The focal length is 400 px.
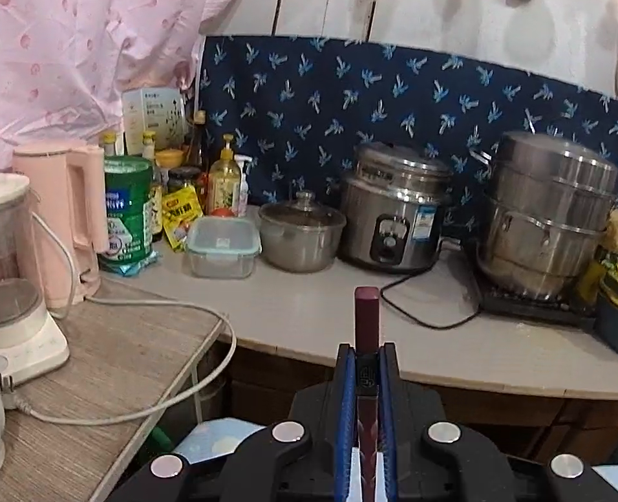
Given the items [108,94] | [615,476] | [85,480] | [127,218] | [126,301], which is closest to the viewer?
[85,480]

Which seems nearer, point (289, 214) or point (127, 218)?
point (127, 218)

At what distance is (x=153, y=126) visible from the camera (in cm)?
93.1

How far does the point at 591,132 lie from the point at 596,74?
0.795 ft

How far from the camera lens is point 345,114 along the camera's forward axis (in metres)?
1.027

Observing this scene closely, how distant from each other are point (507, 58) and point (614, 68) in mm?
384

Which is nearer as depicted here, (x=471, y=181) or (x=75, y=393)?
(x=75, y=393)

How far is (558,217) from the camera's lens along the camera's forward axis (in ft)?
2.108

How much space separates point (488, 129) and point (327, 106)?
0.439 meters

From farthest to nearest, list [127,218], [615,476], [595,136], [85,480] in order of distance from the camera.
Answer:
[595,136]
[127,218]
[615,476]
[85,480]

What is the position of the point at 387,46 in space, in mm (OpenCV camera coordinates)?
(191, -535, 928)

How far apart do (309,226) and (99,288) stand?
421mm

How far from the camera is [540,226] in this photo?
65.0cm

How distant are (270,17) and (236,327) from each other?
36.67 inches

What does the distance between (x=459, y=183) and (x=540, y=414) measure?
64.0 cm

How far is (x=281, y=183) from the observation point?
1179 millimetres

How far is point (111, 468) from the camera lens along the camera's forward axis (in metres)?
0.314

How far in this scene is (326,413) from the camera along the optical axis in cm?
8.7

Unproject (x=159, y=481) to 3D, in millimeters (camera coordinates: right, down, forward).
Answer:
(-29, 42, 62)

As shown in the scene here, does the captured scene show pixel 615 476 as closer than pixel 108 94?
Yes

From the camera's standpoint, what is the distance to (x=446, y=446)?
0.068 metres

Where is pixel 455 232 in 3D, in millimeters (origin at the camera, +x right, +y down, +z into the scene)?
(421, -54, 1093)

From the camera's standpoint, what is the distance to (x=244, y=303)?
69.3cm
